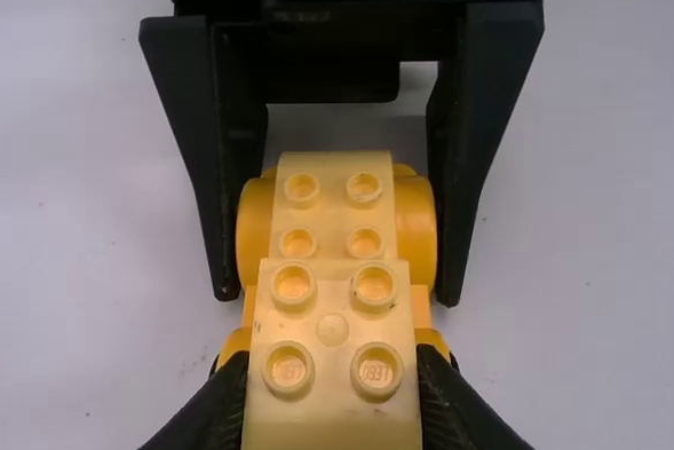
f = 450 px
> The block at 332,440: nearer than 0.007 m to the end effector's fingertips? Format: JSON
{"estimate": false}
